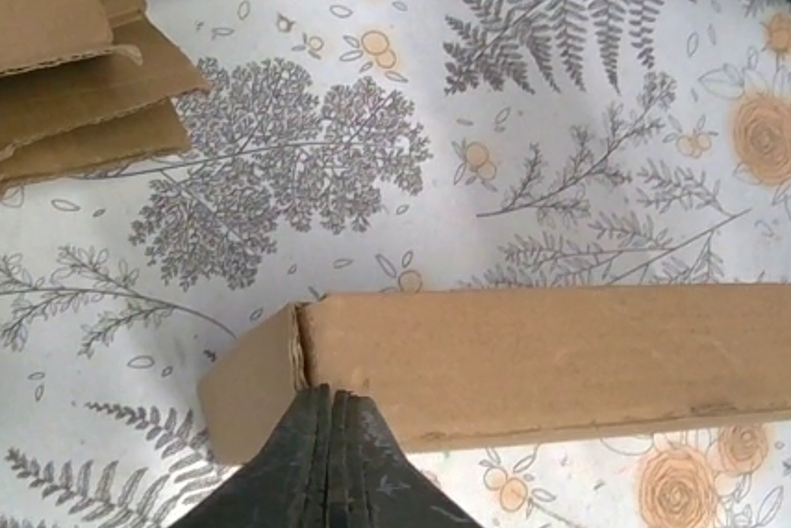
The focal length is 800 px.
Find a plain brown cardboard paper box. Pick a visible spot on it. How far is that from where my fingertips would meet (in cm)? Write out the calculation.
Where the fingertips would meet: at (340, 413), depth ~ 14.9 cm
Plain brown cardboard paper box: at (497, 367), depth ~ 16.5 cm
Ahead = object depth - fingertip depth = 16.5 - 14.9 = 1.6 cm
Right of the fingertips ~ 3.2 cm
Down from the fingertips ~ -0.7 cm
Total distance = sqrt(ahead**2 + right**2 + down**2) = sqrt(1.6**2 + 3.2**2 + (-0.7)**2) = 3.6 cm
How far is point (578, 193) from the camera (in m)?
0.34
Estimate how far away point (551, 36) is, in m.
0.34
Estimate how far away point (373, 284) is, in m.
0.30
